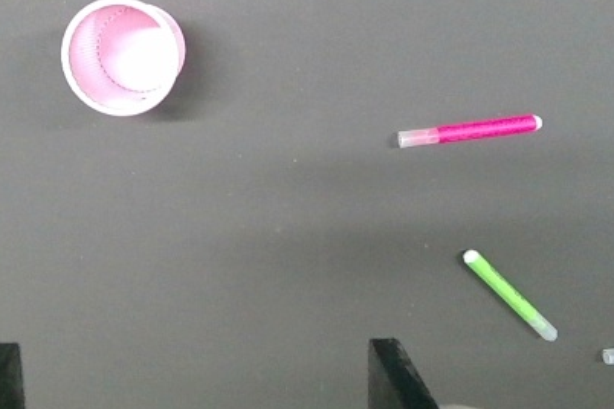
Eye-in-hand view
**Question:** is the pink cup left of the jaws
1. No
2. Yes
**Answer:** 2

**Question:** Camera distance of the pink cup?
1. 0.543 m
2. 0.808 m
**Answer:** 1

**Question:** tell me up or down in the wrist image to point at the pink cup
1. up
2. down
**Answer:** 1

